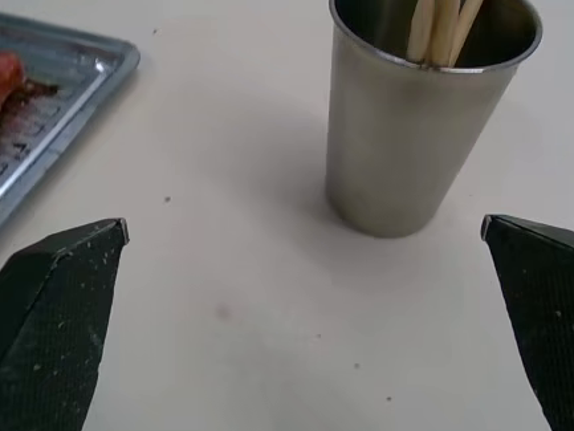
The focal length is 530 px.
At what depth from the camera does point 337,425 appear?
16.5cm

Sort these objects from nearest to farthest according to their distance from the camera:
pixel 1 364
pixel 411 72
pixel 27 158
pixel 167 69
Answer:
pixel 1 364, pixel 411 72, pixel 27 158, pixel 167 69

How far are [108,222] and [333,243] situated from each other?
0.126 metres

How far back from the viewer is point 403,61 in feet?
0.481

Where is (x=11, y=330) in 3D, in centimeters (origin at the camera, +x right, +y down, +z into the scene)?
(-3.3, 1.4, 6.1)

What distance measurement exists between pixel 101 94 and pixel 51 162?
1.80 inches

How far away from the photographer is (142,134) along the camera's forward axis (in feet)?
0.798

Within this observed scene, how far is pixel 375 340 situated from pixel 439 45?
0.334ft

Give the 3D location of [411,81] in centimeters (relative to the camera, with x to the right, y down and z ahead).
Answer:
(3.6, -3.9, 14.9)

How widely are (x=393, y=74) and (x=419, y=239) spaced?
0.274 feet

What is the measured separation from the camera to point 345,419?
16.6 centimetres

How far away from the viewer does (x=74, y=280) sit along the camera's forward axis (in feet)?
0.255

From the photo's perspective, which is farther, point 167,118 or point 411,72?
point 167,118

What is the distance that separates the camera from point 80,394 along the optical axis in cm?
7.7

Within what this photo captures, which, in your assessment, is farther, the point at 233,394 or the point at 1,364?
the point at 233,394

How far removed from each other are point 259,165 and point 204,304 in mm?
73

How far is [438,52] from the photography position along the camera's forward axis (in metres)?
0.170

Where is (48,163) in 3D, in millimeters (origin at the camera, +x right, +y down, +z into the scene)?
(-102, -22, 219)

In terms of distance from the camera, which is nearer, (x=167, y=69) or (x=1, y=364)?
(x=1, y=364)

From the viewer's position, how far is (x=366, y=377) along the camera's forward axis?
17.5cm

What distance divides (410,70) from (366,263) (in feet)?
0.274

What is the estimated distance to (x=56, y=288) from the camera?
71 millimetres

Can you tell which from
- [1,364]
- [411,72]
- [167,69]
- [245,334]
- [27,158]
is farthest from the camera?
[167,69]
